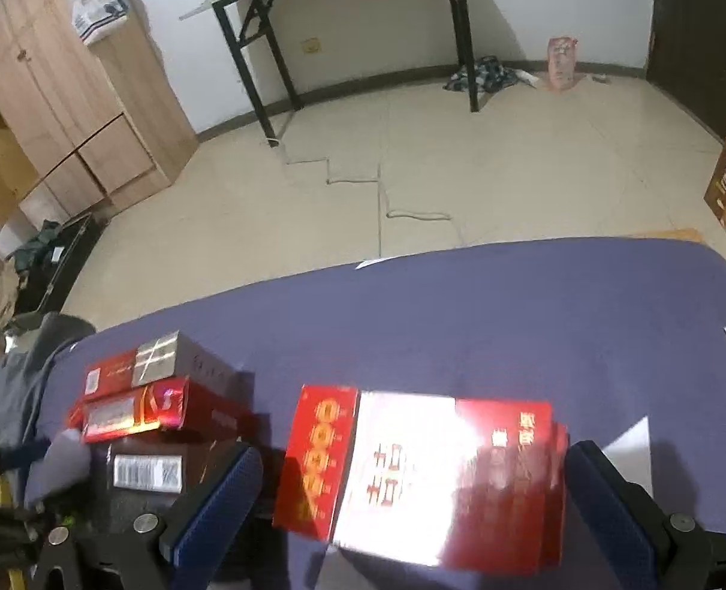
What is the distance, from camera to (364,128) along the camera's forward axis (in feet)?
4.534

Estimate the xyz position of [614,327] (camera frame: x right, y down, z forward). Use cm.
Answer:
(12.3, 1.3, 15.1)

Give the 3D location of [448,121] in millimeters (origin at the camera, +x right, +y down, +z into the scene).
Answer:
(303, -674, 1282)

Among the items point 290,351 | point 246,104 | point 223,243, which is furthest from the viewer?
point 246,104

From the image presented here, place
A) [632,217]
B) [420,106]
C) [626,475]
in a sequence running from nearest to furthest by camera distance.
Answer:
[626,475] < [632,217] < [420,106]

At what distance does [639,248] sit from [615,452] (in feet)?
0.413

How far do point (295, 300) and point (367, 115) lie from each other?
1442 millimetres

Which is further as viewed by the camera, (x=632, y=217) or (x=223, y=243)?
(x=223, y=243)

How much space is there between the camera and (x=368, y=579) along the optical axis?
0.126 meters

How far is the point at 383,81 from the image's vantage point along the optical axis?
161.1cm

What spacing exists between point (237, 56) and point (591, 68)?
5.483 feet

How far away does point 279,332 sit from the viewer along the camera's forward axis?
22.4 cm

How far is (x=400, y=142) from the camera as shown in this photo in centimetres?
125.4

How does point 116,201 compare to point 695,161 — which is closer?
point 695,161

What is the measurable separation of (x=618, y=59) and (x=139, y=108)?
7.756 ft

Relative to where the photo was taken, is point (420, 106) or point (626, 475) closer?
point (626, 475)

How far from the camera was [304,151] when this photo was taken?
137.7 centimetres

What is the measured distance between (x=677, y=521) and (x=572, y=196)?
41.91 inches

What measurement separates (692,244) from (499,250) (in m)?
0.133

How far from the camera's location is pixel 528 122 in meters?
1.183

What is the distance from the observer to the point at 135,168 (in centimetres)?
146.4

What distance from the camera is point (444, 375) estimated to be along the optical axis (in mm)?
173

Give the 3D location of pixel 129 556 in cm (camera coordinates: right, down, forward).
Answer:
(-5.1, 5.0, 5.1)
